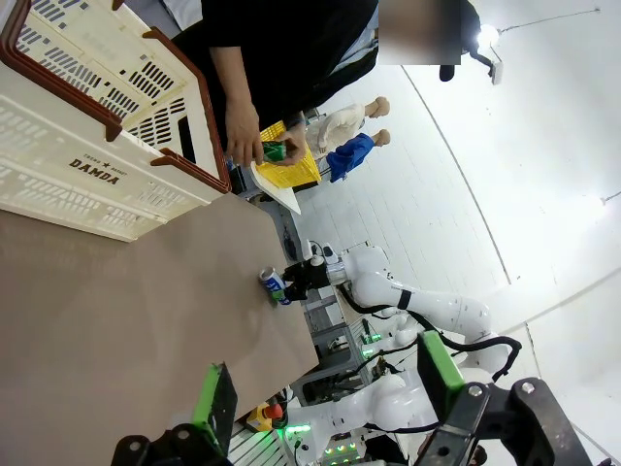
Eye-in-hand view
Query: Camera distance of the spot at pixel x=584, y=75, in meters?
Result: roughly 3.035 meters
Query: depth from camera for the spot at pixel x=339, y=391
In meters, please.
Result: roughly 2.538 meters
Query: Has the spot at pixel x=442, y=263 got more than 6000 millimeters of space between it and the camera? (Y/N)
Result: N
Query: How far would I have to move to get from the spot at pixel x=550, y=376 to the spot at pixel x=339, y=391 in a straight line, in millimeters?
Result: roughly 2589 millimeters
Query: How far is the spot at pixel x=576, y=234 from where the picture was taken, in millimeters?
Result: roughly 3104 millimeters
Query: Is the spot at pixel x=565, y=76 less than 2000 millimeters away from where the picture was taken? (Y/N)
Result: N
